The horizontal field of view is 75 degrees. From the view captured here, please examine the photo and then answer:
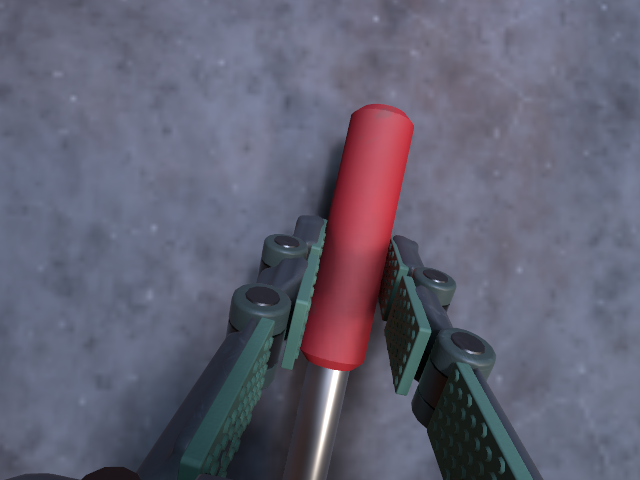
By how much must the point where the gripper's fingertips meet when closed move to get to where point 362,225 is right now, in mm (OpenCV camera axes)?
(4, -18, -2)

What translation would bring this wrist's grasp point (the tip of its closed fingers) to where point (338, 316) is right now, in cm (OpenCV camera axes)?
(-0.6, 1.7, -0.5)

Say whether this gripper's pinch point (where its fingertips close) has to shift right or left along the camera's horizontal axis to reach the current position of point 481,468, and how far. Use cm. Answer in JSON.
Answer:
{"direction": "right", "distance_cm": 2.0}

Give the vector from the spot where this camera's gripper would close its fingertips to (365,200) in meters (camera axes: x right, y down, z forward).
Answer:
(0.005, -0.028, -0.002)

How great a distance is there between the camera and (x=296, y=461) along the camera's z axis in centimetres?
16.8

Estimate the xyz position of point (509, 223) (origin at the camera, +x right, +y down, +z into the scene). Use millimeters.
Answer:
(97, -8, 215)

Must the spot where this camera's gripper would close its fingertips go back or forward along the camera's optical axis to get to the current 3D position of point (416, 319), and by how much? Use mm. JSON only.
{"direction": "back", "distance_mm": 48}

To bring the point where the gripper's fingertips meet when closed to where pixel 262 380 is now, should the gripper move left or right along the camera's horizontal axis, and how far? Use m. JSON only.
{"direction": "left", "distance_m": 0.028}

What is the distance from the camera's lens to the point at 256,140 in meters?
0.215

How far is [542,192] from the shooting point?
0.216 metres

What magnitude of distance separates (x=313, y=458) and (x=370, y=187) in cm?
11.0

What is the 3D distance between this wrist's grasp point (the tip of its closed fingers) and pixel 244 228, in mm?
69

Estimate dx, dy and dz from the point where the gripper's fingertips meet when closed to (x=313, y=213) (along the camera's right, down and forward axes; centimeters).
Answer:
(-1.6, -2.6, 4.4)

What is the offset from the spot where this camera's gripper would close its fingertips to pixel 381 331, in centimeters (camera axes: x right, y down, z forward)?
(1.8, 3.3, 4.1)

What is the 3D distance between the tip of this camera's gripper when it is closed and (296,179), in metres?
0.067

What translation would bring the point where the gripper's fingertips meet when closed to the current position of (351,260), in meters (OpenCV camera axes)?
(-0.001, -0.005, -0.003)

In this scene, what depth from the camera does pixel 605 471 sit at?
0.209 metres

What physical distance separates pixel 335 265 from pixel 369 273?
0.014 meters

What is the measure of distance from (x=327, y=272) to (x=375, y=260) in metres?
0.020

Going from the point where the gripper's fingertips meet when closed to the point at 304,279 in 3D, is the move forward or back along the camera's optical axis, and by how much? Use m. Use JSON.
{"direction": "back", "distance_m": 0.041}
